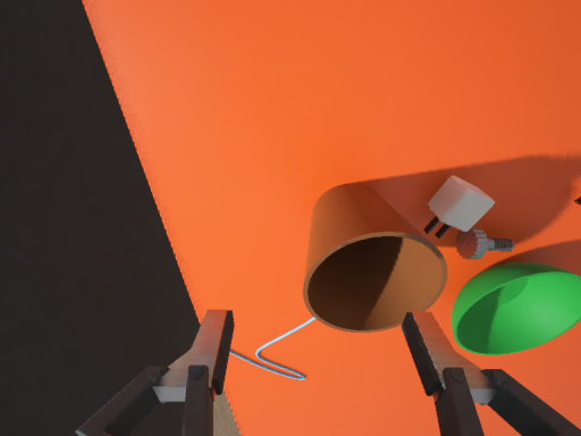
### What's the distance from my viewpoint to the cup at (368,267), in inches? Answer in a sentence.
Judging by eye, the cup at (368,267) is 9.3 inches from the camera.

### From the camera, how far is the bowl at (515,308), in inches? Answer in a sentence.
The bowl at (515,308) has a depth from the camera of 12.2 inches.

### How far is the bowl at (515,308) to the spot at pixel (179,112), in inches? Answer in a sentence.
The real-world distance between the bowl at (515,308) and the spot at pixel (179,112) is approximately 15.2 inches.

